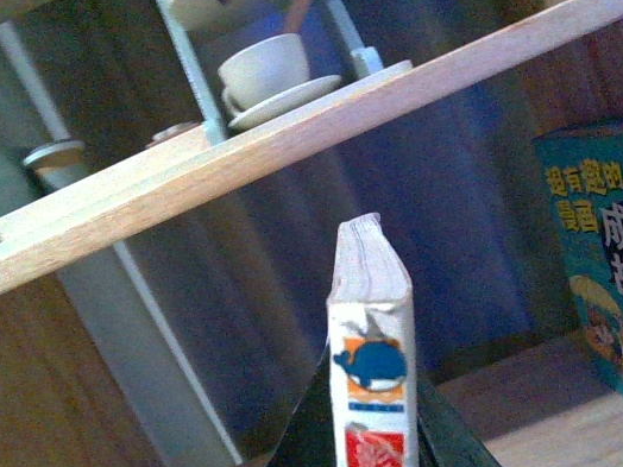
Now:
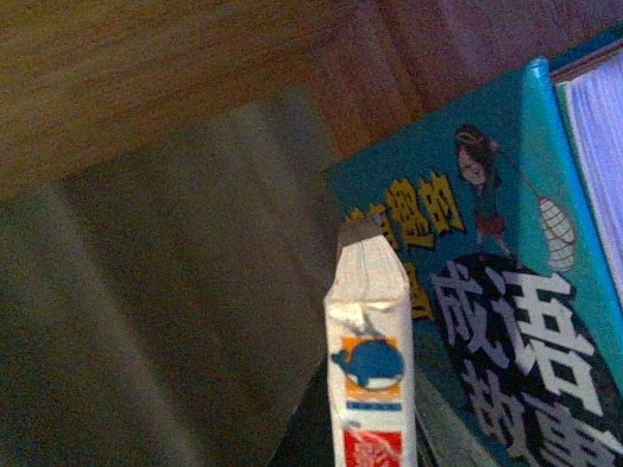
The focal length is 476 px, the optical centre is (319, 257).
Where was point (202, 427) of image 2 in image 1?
hidden
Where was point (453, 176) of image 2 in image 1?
out of view
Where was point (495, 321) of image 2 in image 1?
out of view
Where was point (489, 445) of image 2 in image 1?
[621, 298]
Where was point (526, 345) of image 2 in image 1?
out of view
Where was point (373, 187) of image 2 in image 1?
[572, 157]
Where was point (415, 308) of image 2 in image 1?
[587, 225]
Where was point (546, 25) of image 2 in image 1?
out of view
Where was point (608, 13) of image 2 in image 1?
out of view
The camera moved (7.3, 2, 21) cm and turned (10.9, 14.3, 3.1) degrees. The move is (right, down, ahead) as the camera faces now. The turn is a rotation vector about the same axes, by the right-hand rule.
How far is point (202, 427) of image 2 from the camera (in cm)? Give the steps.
Match in image 1: hidden, so can't triangulate
Estimated depth ≈ 48.2 cm
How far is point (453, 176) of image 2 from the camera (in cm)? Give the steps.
Match in image 1: out of view, so can't triangulate
Estimated depth ≈ 14.3 cm
